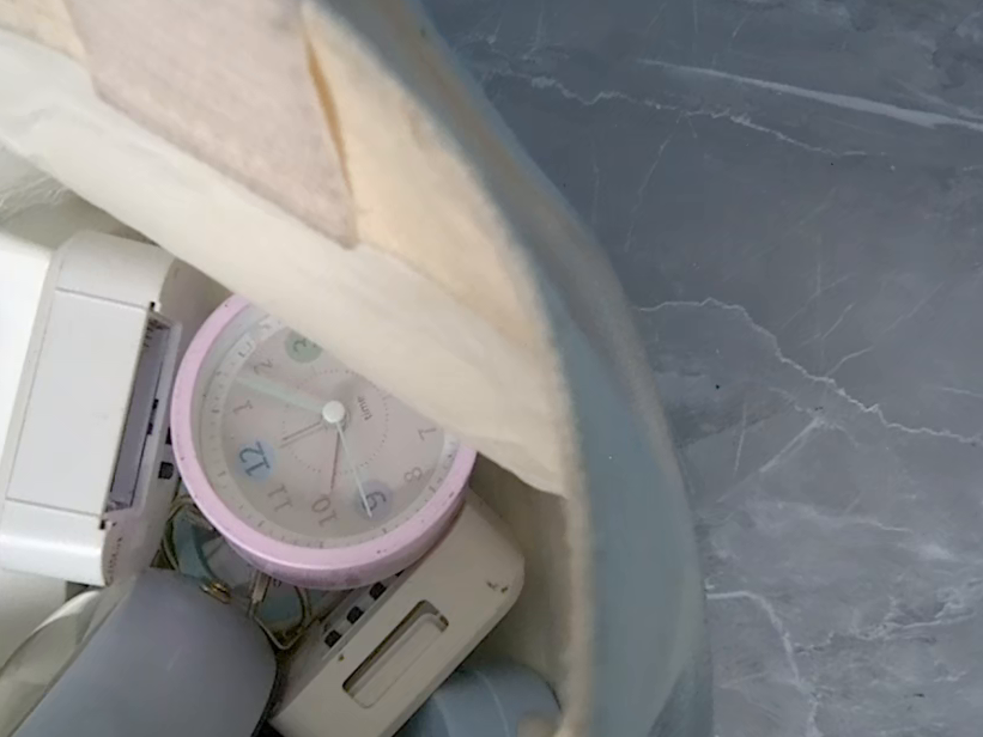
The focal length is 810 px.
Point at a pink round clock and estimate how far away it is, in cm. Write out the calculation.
Position in the image: (323, 477)
Endpoints: (175, 379), (426, 550)
Size in pixels = sqrt((426 - 175)^2 + (550 - 379)^2) = 304 px
Physical size ≈ 8.1 cm
Distance from the camera = focal length * physical size / size in pixels = 810 * 8.1 / 304 = 21.6 cm
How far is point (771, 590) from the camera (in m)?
0.307
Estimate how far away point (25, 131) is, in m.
0.108
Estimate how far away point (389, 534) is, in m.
0.223
